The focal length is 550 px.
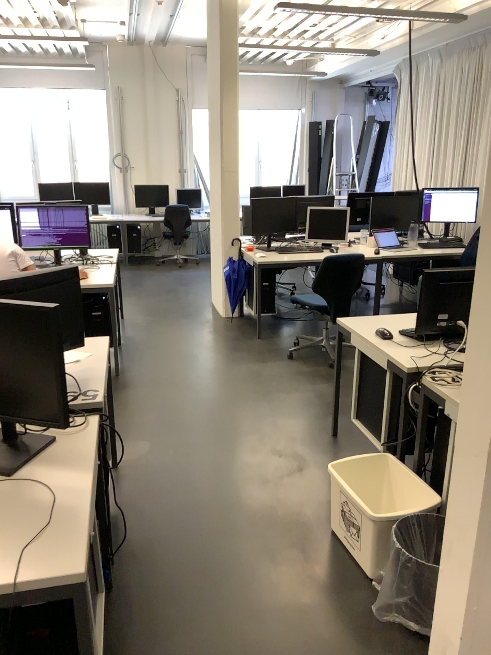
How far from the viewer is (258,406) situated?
12.0ft

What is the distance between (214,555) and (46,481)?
1.01 m

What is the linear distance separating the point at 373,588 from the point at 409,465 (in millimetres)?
646

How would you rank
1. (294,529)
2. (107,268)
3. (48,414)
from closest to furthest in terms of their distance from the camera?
(48,414) < (294,529) < (107,268)

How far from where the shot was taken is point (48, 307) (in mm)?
1463

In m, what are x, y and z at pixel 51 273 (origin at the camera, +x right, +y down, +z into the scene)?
(-0.79, -0.19, 2.23)

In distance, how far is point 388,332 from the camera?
2840 mm

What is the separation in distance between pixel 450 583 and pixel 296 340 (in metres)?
3.20

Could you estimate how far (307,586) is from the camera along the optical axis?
82.8 inches

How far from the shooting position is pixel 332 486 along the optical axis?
2.38 m

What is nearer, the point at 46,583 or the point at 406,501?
the point at 46,583

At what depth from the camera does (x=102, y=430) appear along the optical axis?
179 centimetres

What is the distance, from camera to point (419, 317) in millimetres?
2676

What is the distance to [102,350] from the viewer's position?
8.09 ft

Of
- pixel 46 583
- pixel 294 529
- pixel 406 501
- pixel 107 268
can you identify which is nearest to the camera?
pixel 46 583

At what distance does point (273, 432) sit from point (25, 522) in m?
2.10

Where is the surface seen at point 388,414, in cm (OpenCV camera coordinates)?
(71, 47, 270)

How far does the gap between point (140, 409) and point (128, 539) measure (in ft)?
4.24

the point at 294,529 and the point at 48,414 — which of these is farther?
the point at 294,529

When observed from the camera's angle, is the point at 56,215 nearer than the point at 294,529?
No

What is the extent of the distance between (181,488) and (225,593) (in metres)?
0.72

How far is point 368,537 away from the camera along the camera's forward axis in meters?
2.11

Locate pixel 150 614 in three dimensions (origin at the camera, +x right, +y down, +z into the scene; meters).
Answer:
(-0.34, 1.06, 1.97)
